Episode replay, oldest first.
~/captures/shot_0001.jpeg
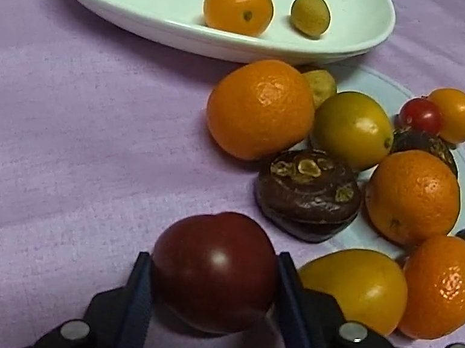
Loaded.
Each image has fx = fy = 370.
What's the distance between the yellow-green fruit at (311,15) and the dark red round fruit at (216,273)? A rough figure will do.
19 cm
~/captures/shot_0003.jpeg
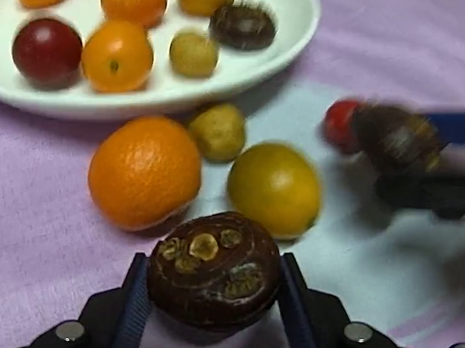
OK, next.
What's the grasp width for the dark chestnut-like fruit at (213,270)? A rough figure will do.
4 cm
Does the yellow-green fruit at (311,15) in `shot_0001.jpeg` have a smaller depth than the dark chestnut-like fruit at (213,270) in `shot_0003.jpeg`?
no
